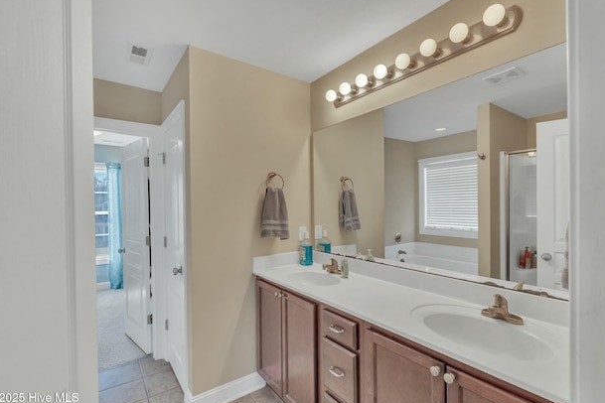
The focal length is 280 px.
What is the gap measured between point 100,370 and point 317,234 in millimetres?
2174

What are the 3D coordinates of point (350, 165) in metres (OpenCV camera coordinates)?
(0.39, -0.29, 2.26)

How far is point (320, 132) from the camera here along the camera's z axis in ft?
8.07

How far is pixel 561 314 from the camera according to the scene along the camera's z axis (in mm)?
1128

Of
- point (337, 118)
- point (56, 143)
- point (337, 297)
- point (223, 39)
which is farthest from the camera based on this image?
point (337, 118)

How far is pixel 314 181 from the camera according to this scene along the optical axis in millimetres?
2480

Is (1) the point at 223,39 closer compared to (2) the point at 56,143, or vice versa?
(2) the point at 56,143

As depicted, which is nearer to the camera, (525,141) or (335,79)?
(525,141)

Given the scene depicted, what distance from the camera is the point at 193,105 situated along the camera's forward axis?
76.1 inches

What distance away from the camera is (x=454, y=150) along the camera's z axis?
159cm

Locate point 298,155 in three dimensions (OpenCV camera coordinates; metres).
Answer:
(-0.03, -0.40, 2.45)

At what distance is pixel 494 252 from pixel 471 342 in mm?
464

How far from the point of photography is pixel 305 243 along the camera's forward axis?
241cm

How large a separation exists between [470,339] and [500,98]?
1.18m

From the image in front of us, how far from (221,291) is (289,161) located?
116cm

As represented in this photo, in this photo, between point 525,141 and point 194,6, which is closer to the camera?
point 525,141

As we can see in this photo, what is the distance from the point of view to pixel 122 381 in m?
2.24

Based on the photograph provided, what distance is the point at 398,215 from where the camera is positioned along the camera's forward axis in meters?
1.89

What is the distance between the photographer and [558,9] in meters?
1.12

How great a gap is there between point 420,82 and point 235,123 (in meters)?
1.29

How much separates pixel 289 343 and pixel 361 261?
2.45ft

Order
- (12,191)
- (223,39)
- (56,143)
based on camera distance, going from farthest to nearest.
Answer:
(223,39), (56,143), (12,191)

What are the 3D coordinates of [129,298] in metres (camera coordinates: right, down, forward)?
(-1.82, 1.02, 2.95)
